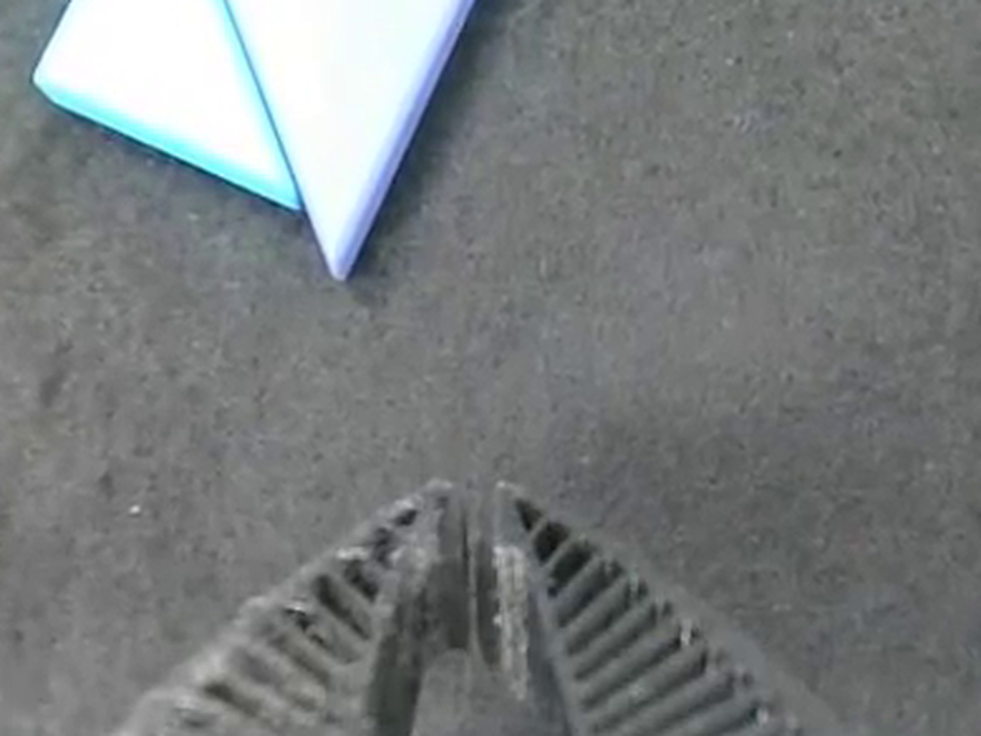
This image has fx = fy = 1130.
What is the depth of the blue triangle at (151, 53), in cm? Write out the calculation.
Physical size ≈ 2.5 cm
Edges: (43, 93), (233, 24)
Size in the image = √((233 - 43)² + (93 - 24)²) = 202 px
Distance from the camera = focal length · physical size / size in the image = 1130 · 2.5 / 202 = 14.0 cm
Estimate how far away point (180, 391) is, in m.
0.147
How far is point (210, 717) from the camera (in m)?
0.093
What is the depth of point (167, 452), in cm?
14.6
